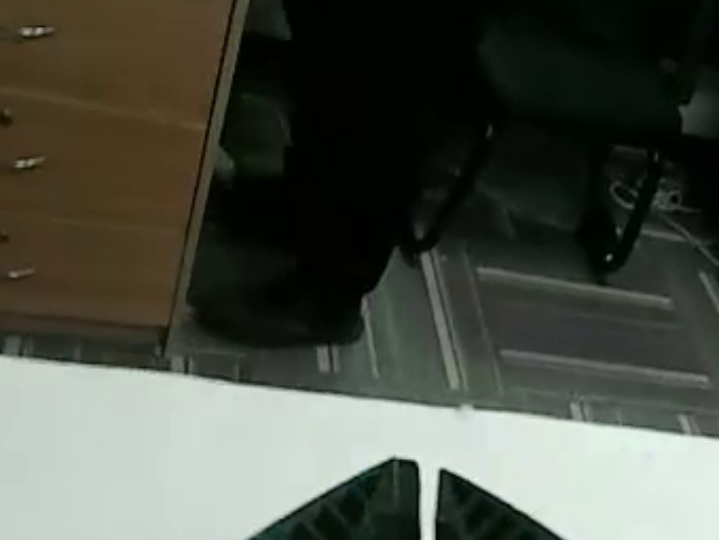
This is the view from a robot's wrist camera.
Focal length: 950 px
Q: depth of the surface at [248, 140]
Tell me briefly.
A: 2.00 metres from the camera.
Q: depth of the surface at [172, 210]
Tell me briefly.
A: 1.35 metres from the camera.
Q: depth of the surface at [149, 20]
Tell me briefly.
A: 1.18 metres from the camera.
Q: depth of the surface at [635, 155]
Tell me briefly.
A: 2.22 metres from the camera.
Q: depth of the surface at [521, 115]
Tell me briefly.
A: 1.59 metres from the camera.
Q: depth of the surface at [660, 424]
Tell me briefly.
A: 1.66 metres from the camera.
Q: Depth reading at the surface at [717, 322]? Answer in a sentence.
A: Its depth is about 1.94 metres.
